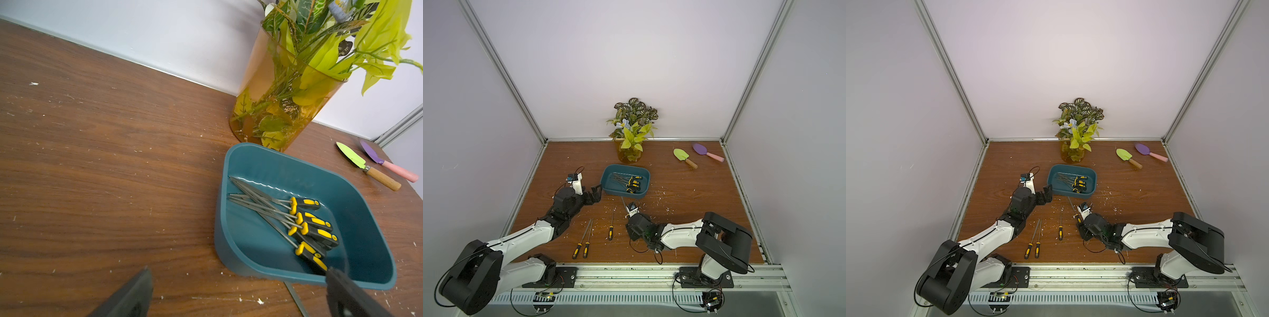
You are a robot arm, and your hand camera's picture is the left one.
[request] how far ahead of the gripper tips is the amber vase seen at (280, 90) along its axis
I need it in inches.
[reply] 10.0 inches
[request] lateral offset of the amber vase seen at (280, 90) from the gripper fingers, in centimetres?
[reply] 7.1 centimetres right
